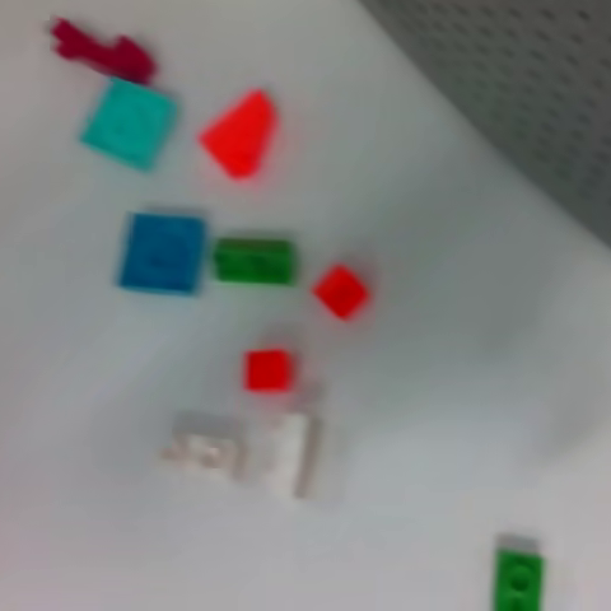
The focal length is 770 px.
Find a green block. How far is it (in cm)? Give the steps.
Pixel: (517, 579)
Opposite edges: (496, 579), (542, 583)
Size in the image = sqrt((542 - 496)^2 + (583 - 579)^2) = 46 px
Real size ≈ 1.5 cm
Distance = focal length * real size / size in the image = 770 * 1.5 / 46 = 25.1 cm
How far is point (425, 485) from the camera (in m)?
0.282
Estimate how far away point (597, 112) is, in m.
0.211
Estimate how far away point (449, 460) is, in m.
0.282
